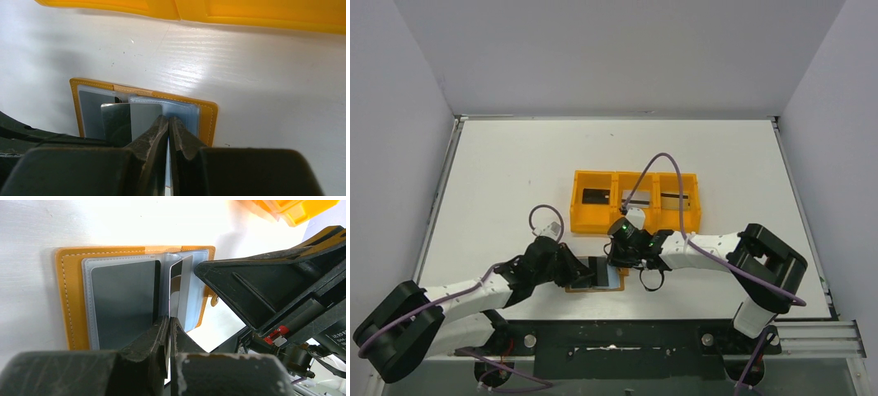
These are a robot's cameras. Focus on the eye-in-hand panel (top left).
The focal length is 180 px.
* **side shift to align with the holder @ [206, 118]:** Right by 3cm.
